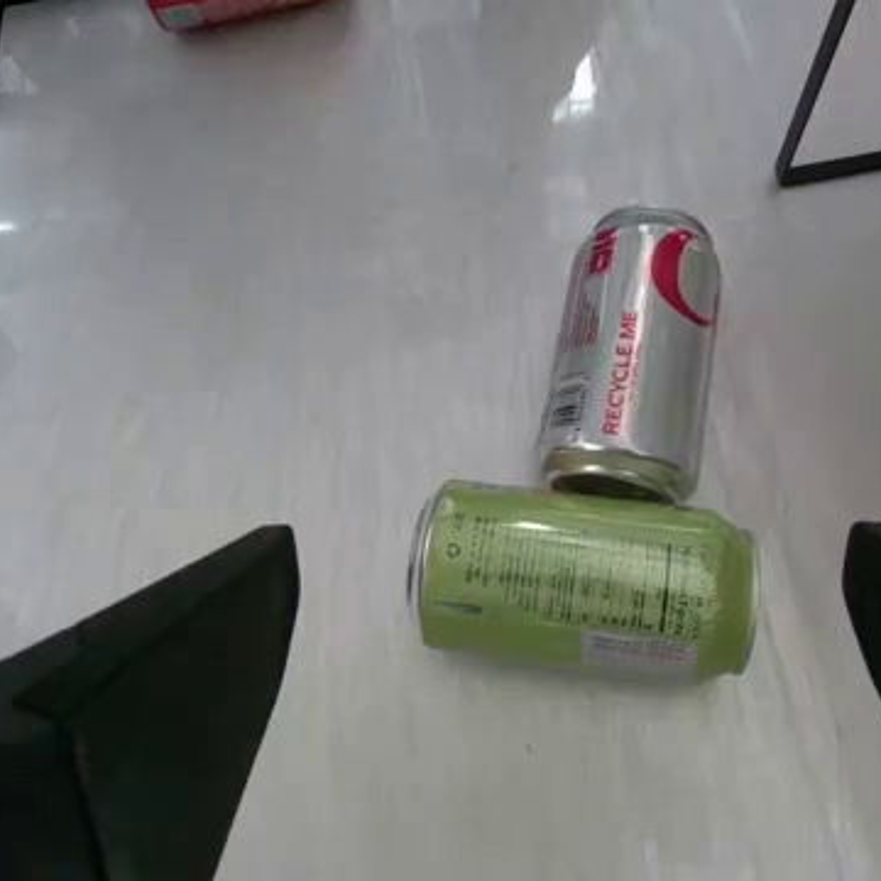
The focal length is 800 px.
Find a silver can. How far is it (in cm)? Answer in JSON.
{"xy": [632, 351], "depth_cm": 30.5}
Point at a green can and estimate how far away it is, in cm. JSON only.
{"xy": [591, 581], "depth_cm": 27.4}
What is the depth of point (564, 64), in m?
0.45
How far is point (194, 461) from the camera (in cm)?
37.6
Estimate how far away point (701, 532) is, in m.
0.28
